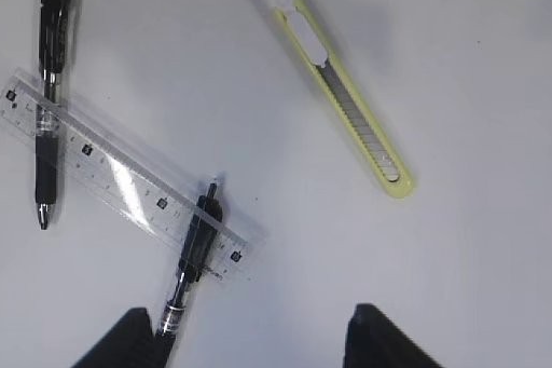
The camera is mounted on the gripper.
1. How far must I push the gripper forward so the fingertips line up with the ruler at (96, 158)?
Around 178 mm
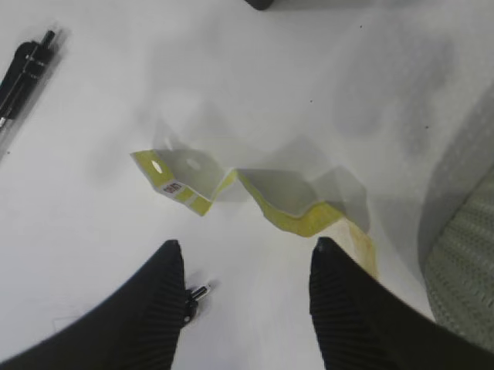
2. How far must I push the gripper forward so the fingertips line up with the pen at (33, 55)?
Around 104 mm
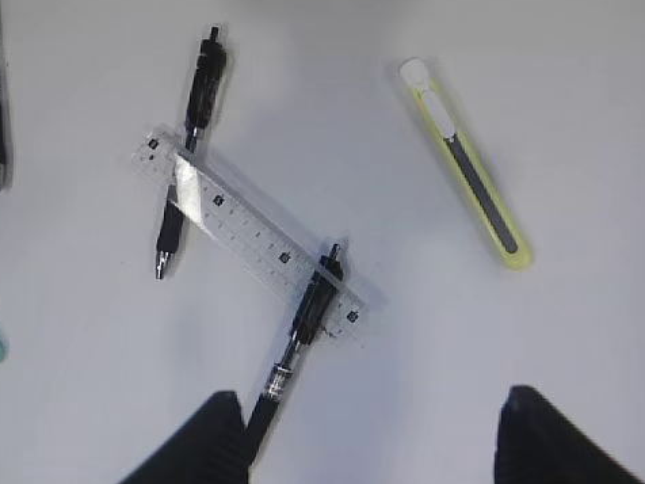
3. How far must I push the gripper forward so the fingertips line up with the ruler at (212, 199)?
Around 258 mm
